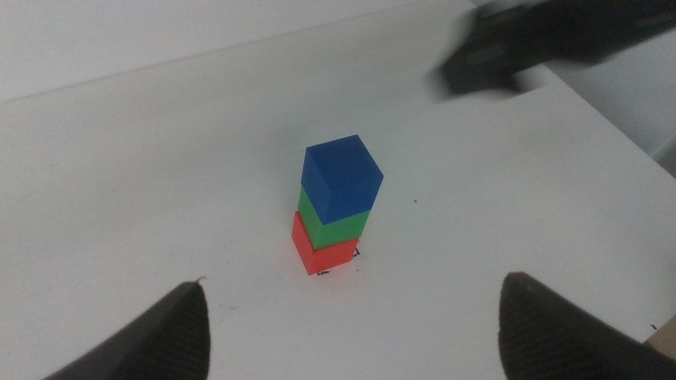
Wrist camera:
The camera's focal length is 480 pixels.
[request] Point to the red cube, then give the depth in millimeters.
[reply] 322,251, 455 millimetres
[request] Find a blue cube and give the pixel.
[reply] 342,181
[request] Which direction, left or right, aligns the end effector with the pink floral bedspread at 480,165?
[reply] No pink floral bedspread in view, so I can't say.
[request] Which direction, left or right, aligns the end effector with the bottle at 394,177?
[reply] I can't tell, because I don't see any bottle.
